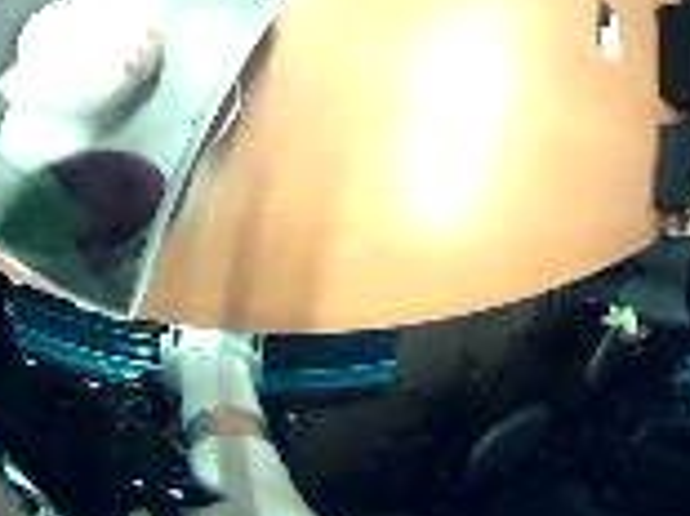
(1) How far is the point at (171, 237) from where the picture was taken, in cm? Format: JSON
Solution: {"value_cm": 39.4}
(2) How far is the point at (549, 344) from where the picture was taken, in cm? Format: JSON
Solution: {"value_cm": 228.5}
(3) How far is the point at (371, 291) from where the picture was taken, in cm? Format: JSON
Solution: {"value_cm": 52.9}
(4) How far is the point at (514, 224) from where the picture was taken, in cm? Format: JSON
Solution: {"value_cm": 61.2}
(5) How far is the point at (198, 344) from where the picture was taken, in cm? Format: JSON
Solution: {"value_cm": 48.3}
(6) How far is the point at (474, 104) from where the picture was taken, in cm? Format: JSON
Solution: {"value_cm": 47.5}
